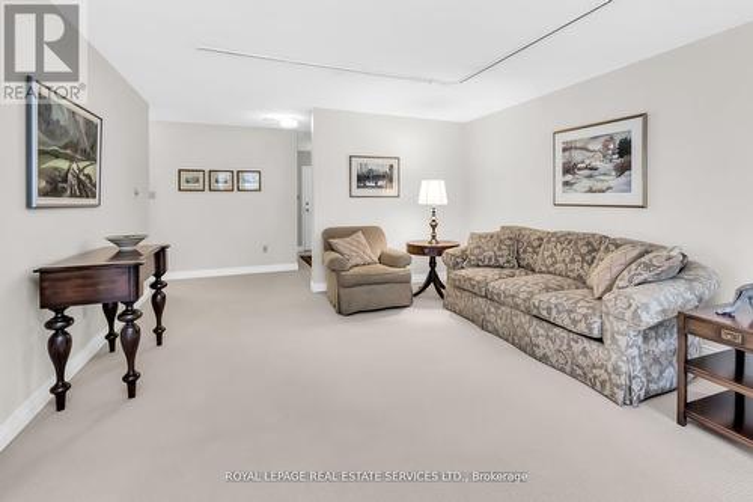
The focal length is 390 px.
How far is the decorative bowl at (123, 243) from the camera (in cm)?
274.4
